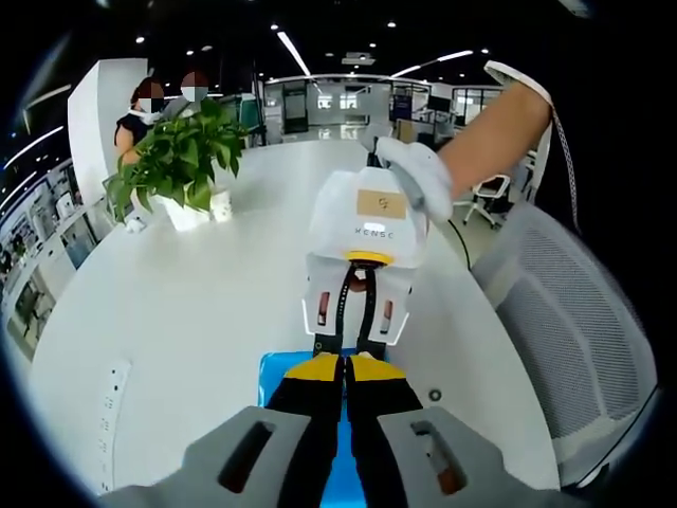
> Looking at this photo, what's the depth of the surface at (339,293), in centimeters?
About 17.0 centimeters
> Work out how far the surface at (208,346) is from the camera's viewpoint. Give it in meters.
About 0.242 meters
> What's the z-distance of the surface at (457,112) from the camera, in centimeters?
About 446.9 centimeters
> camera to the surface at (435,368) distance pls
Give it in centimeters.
About 22.2 centimeters
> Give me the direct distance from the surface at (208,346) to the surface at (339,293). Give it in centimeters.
About 21.2 centimeters
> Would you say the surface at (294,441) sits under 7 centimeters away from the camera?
Yes
